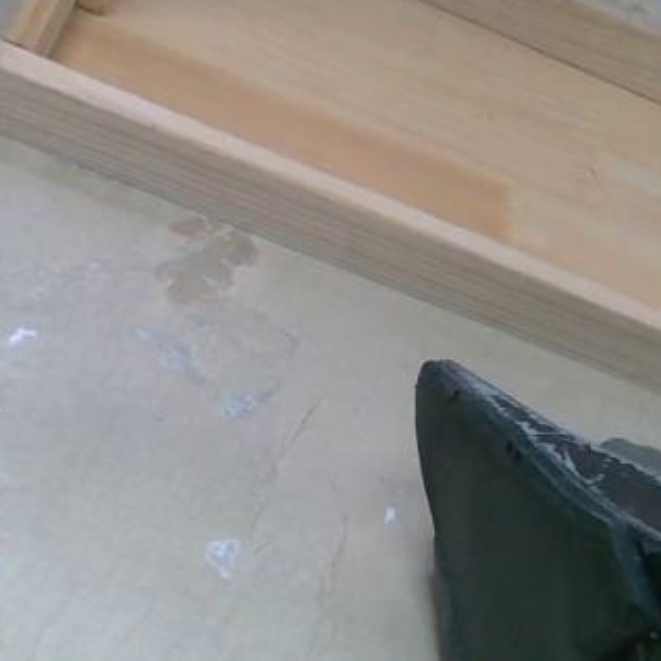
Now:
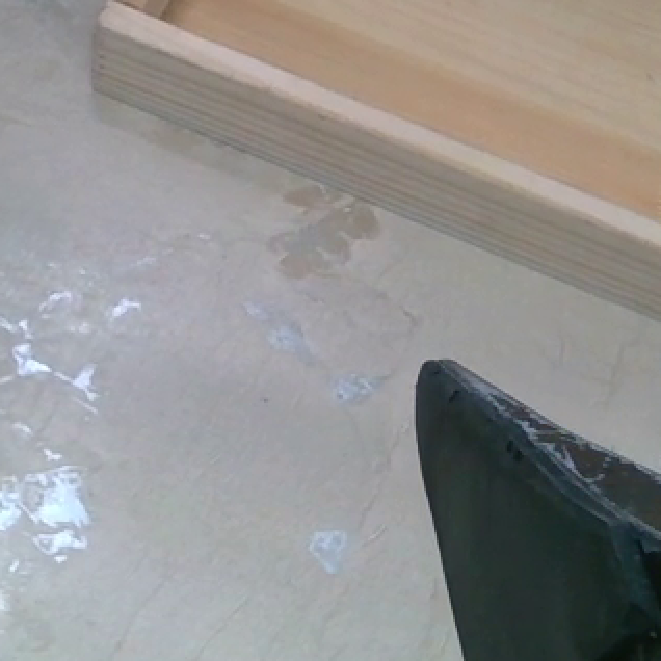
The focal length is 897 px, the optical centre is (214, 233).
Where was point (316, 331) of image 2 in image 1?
[204, 352]
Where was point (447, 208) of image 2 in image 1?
[320, 235]
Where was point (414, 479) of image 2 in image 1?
[299, 486]
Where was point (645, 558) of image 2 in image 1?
on the gripper
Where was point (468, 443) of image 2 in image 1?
on the gripper
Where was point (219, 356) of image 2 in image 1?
[113, 379]
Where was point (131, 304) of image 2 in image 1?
[27, 333]
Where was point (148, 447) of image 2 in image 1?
[49, 470]
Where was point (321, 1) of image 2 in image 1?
[197, 43]
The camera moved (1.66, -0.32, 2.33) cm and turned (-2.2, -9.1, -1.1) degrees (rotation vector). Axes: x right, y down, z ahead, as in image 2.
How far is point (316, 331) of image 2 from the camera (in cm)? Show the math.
Same point in image 1: (204, 352)
Lens distortion: small
Without the rotation = (204, 352) rotated by (2.2, 9.1, 1.1) degrees = (345, 319)
Parallax in x = 345 − 316 = 29 px
Pixels from centre = 345 − 214 = 131 px
Depth = (focal length × move right − pixels from centre × move ahead) ÷ parallax = (897 × 1.66 − 131 × 2.33) ÷ 29 = (1489.02 − 305.23) ÷ 29 = 1183.79 ÷ 29 = 40.8 cm
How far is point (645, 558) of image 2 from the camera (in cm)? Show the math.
Same point in image 1: it moves with the camera, so can't triangulate
Depth by eye ≈ 7.2 cm
